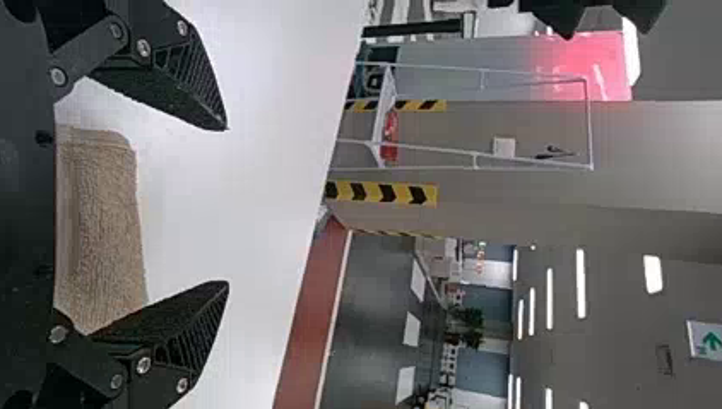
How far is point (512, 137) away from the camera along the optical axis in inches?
86.50

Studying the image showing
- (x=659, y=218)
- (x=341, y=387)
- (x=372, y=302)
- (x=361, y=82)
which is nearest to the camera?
(x=659, y=218)

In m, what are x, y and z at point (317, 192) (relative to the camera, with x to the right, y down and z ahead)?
(-0.068, -0.019, 0.580)

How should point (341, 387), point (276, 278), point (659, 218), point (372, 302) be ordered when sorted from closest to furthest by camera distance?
point (276, 278) < point (659, 218) < point (341, 387) < point (372, 302)

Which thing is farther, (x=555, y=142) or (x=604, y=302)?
(x=604, y=302)

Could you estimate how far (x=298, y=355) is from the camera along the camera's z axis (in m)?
2.450

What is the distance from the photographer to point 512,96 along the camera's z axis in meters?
2.305

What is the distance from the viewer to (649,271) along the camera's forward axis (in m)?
3.505

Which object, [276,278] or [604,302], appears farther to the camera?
[604,302]

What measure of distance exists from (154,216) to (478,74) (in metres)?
2.420

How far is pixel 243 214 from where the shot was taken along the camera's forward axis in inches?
16.37

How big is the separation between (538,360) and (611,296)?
5064mm

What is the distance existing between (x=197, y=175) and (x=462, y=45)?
2641 mm

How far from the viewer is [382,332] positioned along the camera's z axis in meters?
4.788

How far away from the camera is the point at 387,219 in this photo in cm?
271.1

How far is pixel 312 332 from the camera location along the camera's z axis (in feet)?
8.632

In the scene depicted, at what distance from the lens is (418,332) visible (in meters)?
8.179

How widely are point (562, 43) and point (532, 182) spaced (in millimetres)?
1071

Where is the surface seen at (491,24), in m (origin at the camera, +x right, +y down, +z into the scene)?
(2.938, -4.033, 8.235)

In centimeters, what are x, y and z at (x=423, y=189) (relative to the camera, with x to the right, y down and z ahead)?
(37.2, -9.2, 220.9)

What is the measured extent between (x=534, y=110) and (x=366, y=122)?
3.458ft

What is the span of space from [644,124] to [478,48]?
1.124 metres
